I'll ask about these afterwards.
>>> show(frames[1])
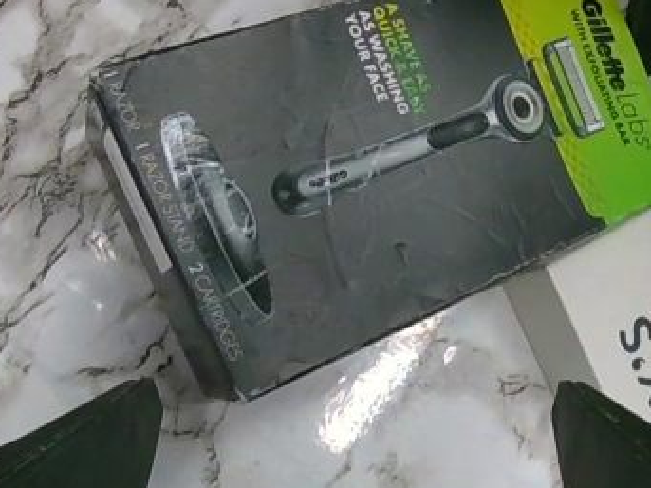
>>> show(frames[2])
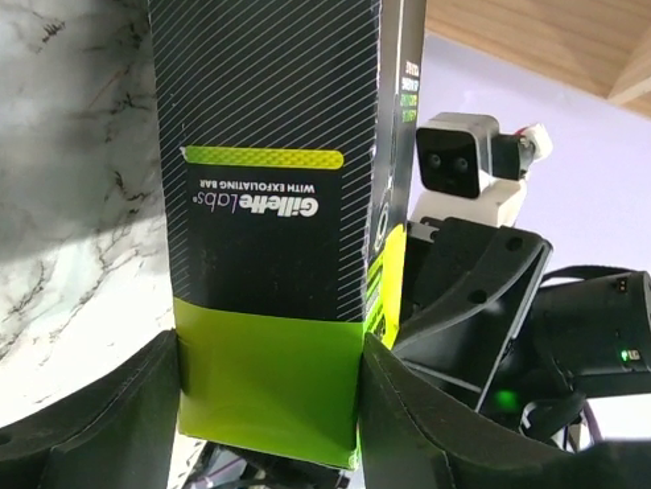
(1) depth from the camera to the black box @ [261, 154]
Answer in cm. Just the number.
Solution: 11.5
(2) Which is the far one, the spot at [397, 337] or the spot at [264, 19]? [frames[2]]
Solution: spot at [397, 337]
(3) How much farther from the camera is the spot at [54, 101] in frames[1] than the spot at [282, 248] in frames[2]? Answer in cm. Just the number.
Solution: 13.0
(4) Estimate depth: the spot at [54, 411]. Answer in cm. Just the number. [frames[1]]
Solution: 23.2
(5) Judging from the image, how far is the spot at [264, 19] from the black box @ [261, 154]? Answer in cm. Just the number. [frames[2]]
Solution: 2.7
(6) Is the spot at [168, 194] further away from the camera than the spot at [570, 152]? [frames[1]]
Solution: No
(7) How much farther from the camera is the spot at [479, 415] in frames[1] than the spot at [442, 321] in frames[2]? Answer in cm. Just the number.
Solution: 5.1
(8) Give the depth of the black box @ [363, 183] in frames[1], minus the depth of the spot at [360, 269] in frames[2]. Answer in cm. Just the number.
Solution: 10.0
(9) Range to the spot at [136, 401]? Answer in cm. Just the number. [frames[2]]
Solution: 9.8
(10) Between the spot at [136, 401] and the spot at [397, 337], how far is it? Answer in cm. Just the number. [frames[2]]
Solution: 13.7
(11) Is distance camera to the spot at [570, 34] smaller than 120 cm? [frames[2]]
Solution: Yes
